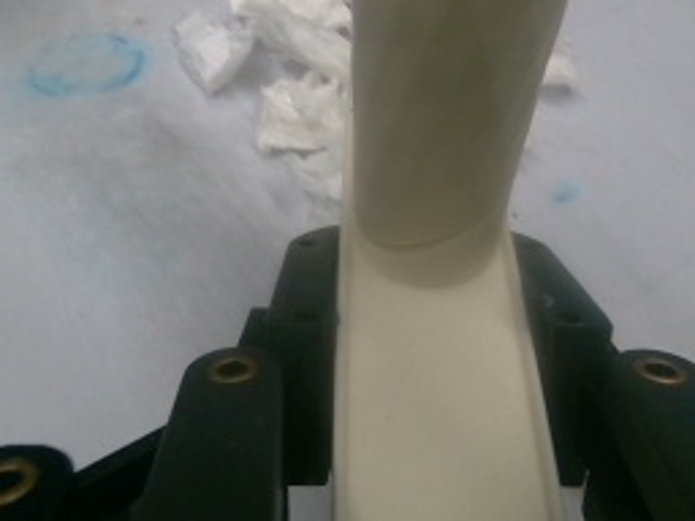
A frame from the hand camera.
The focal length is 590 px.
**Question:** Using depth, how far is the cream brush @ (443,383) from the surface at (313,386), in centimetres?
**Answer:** 1.8cm.

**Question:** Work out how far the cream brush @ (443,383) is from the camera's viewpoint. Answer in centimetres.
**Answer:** 8.0cm.

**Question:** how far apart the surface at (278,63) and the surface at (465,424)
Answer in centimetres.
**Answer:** 22.0cm.

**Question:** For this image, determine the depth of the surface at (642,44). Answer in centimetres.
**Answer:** 27.6cm.

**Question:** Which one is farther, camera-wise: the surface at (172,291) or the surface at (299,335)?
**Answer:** The surface at (172,291).

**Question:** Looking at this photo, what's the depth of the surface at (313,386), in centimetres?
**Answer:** 7.8cm.

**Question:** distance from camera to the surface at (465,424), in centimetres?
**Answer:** 7.6cm.

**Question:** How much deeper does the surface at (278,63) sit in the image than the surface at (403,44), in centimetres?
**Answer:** 19.1cm.

